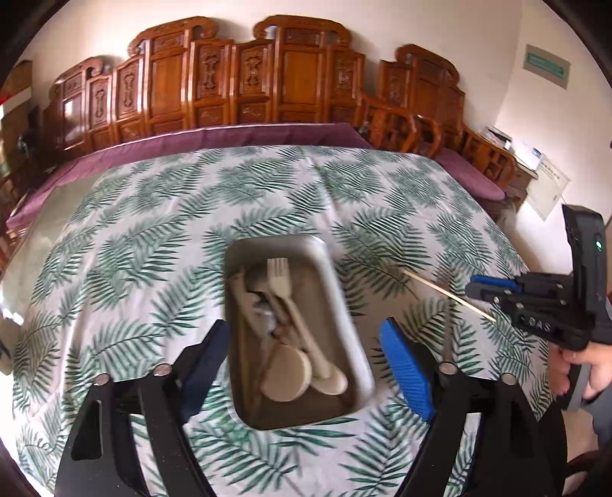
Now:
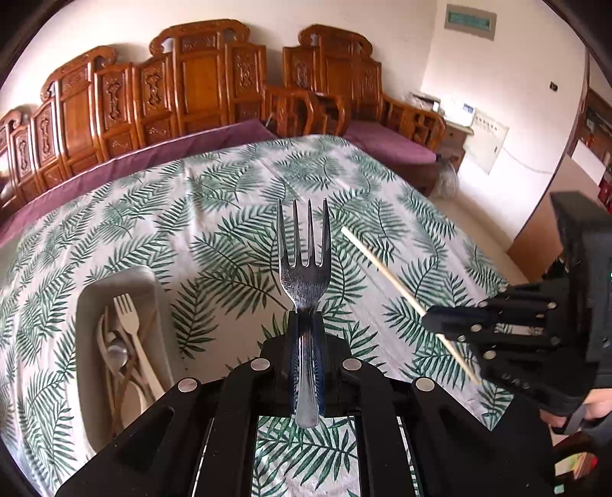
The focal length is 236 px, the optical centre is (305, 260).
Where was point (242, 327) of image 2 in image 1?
[388, 308]
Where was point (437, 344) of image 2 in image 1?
[509, 349]
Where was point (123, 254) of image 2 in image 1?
[254, 220]
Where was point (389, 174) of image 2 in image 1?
[477, 206]
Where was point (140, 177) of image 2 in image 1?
[256, 152]
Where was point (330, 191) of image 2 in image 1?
[437, 211]
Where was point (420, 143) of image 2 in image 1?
[491, 179]
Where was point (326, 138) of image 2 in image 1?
[424, 159]
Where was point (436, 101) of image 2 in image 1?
[508, 140]
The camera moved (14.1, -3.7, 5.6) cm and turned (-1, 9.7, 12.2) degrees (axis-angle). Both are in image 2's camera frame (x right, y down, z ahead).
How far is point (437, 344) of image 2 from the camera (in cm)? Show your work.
Match in image 1: (509, 349)
Lens distortion: too large to triangulate
Depth by eye ≈ 25.8 cm
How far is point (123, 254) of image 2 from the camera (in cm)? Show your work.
Match in image 1: (254, 220)
Lens distortion: too large to triangulate
Depth by eye ≈ 30.0 cm
